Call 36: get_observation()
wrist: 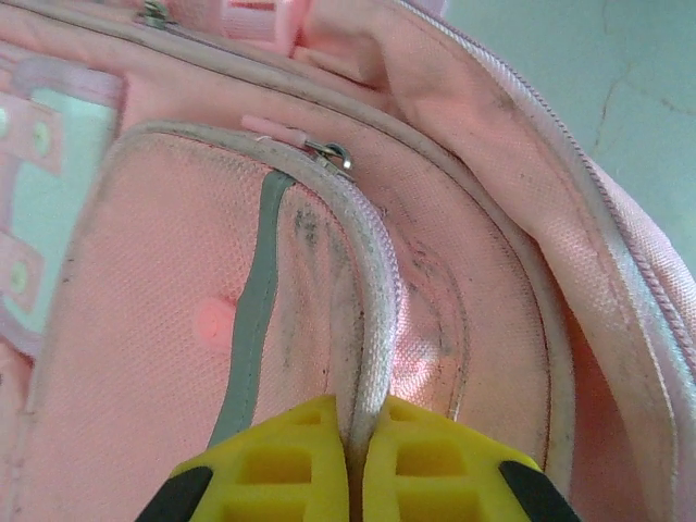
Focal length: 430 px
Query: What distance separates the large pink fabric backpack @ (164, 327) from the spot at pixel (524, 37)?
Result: about 17.5cm
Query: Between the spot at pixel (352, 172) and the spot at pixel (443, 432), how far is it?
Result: about 7.7cm
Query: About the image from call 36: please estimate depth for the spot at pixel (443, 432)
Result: about 7.3cm
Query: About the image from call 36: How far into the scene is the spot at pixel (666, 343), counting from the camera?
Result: about 9.0cm
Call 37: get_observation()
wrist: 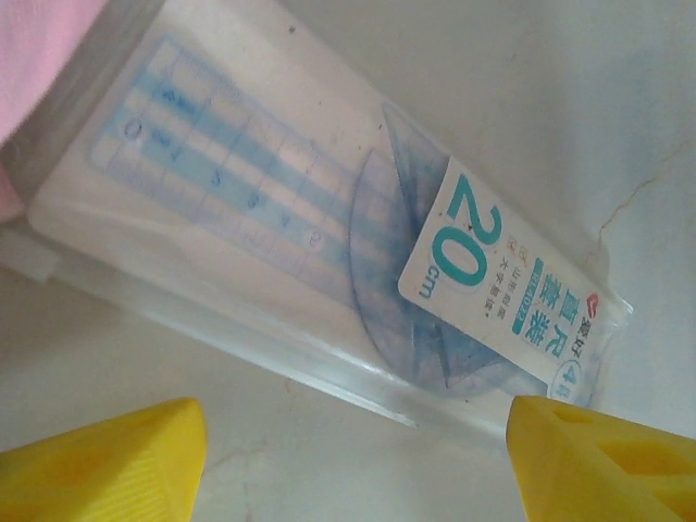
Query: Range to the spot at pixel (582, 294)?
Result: about 18.9cm
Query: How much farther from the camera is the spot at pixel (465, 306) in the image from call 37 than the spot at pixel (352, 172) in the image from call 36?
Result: 2.2cm
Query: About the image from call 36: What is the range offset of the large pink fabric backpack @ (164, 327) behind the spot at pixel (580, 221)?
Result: about 4.7cm
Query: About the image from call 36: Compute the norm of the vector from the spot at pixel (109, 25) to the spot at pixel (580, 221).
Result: about 17.5cm
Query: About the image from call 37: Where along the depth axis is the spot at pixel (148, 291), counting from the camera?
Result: about 9.7cm
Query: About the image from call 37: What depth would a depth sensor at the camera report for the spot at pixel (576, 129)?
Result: about 18.7cm
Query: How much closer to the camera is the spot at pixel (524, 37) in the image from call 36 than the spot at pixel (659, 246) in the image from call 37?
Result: 6.3cm
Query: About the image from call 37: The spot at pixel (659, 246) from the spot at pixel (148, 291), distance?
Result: about 25.6cm
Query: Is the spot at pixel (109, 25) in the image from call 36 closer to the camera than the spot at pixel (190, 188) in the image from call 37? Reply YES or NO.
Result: NO
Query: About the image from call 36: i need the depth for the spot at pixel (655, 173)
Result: about 15.2cm
